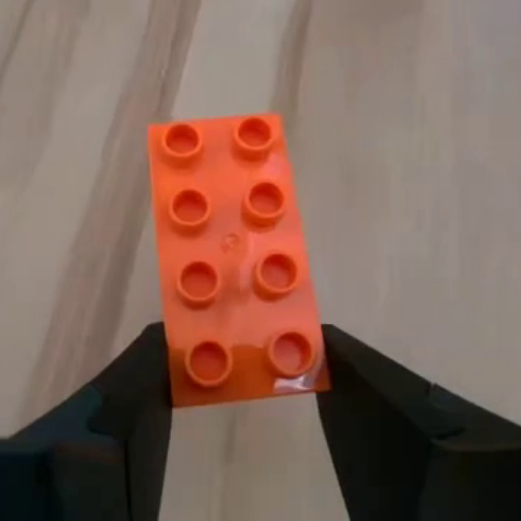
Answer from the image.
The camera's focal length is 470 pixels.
depth of the orange brick at x=238, y=256
Report lengths in millimeters. -> 100mm
how long is the orange brick at x=238, y=256 actually, not in the image
Report lengths in millimeters. -> 63mm
Exceeds 10mm in width: the orange brick at x=238, y=256? Yes or no? -> yes
